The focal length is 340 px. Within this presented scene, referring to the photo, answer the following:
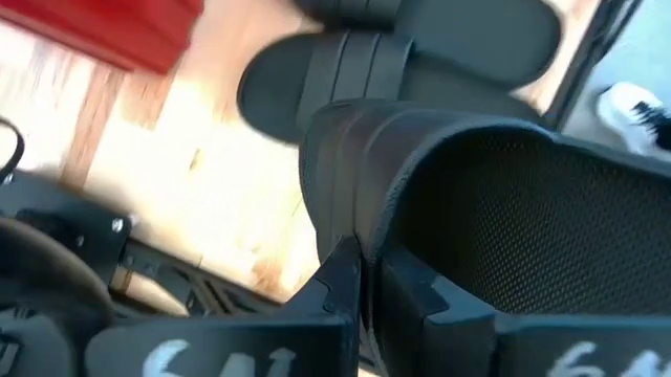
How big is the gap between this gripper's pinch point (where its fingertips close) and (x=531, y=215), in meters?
0.068

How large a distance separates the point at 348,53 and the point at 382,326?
0.212 meters

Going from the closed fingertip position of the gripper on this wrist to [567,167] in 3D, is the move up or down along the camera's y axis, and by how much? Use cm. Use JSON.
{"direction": "up", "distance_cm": 2.8}

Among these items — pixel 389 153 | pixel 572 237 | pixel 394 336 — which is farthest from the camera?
pixel 572 237

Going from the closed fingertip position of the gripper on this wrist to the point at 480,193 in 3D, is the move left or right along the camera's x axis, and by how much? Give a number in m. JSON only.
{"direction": "right", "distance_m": 0.048}

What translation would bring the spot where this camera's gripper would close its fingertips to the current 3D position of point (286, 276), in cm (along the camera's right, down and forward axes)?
(-5.8, 6.1, 20.9)

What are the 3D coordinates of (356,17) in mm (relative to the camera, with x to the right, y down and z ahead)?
(15, -139, 268)

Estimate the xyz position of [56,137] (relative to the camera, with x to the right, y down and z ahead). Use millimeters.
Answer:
(-262, -51, 313)

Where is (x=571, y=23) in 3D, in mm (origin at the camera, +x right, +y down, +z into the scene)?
(204, -147, 292)

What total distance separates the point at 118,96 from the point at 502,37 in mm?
339

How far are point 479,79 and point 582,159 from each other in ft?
0.596

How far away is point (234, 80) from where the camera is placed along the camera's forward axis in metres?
0.305

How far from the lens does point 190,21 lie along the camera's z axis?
28.2 centimetres

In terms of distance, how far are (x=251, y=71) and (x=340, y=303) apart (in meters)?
0.250

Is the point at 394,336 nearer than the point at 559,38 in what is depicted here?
Yes

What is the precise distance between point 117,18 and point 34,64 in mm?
165

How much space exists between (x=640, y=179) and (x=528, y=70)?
0.204 metres

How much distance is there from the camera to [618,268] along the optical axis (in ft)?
0.377

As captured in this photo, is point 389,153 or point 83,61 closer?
point 389,153

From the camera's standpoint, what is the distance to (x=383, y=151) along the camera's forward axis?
0.105 m

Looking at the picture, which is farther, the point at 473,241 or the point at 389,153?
the point at 473,241

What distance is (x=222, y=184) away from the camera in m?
0.314

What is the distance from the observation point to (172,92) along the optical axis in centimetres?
30.7

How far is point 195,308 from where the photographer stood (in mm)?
280

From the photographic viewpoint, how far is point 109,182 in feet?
1.038

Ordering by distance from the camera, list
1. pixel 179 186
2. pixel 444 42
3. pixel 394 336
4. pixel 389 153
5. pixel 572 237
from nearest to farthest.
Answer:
pixel 394 336 < pixel 389 153 < pixel 572 237 < pixel 444 42 < pixel 179 186

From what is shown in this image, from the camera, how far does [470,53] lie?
0.276m
